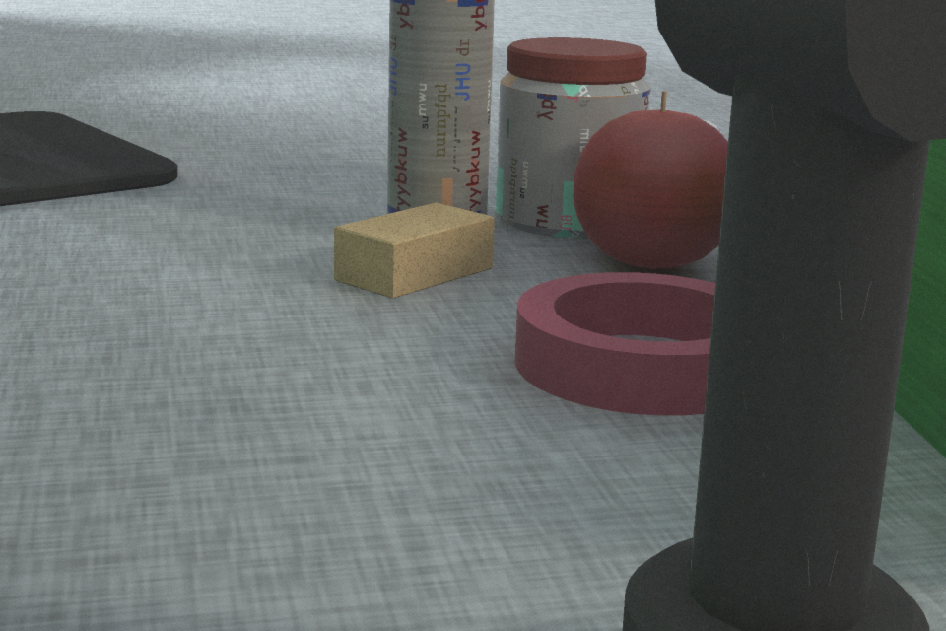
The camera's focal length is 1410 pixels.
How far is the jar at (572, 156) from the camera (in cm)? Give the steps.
Actual size: about 11.2 cm
Edges: (569, 237), (577, 38)
Size in pixels = sqrt((577 - 569)^2 + (237 - 38)^2) = 199 px
Distance from the camera = focal length * actual size / size in pixels = 1410 * 11.2 / 199 = 79.4 cm
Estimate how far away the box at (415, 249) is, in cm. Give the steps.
Actual size: about 8.1 cm
Edges: (334, 269), (493, 231)
Size in pixels = sqrt((493 - 334)^2 + (269 - 231)^2) = 163 px
Distance from the camera = focal length * actual size / size in pixels = 1410 * 8.1 / 163 = 70.1 cm
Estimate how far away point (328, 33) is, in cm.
153.4
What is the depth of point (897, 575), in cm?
41.5
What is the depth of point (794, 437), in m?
0.299
